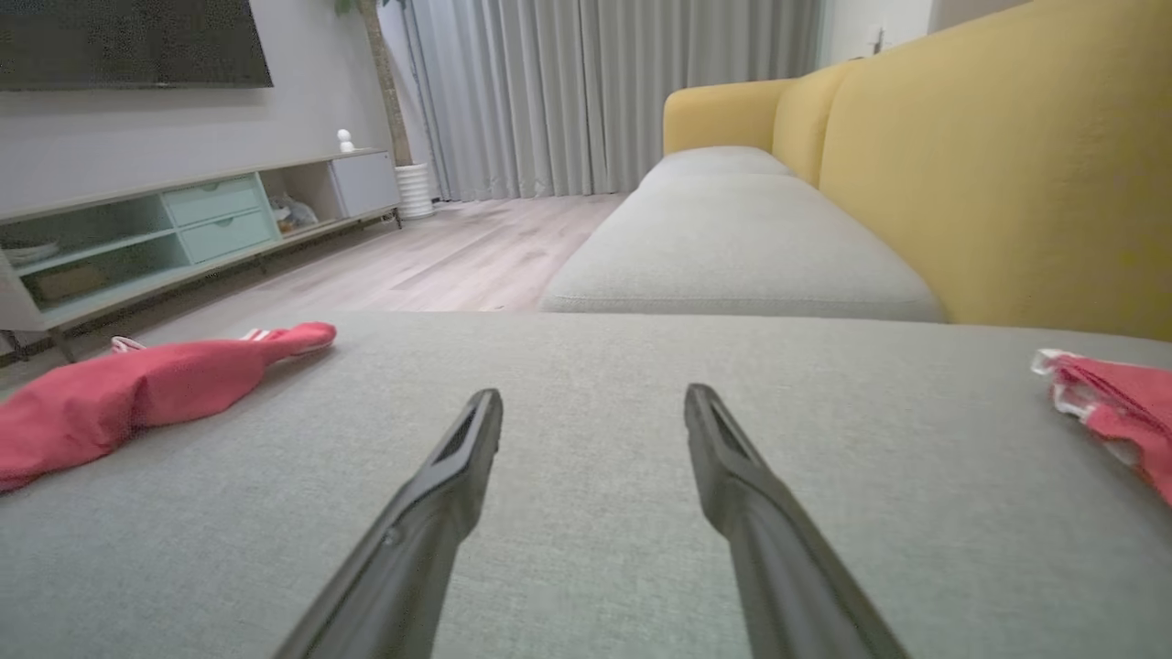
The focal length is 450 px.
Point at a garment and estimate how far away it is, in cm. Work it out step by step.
Position in the image: (138, 390)
Edge pixels: (144, 348), (173, 424)
Apparent size = √((173 - 144)² + (424 - 348)²) = 81 px
Physical size ≈ 6.1 cm
Depth = focal length · physical size / apparent size = 450 · 6.1 / 81 = 33.9 cm
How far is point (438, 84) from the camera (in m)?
3.51
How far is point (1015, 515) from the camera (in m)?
0.21
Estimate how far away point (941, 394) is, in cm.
29.3
